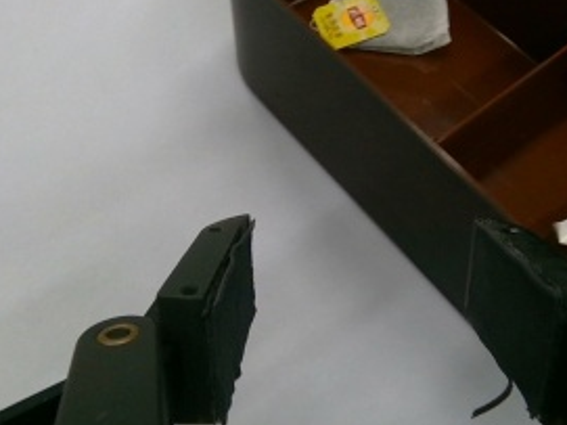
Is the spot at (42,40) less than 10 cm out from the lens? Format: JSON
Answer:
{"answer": false}
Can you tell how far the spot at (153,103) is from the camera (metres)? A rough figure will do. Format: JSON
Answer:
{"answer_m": 0.21}
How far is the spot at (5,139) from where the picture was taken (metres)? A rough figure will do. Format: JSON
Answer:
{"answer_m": 0.20}
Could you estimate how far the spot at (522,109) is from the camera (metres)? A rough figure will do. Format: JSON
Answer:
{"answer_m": 0.18}
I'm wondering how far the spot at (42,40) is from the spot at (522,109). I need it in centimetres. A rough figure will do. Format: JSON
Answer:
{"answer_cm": 21}
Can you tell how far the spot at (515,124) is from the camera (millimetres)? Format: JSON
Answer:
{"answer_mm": 186}
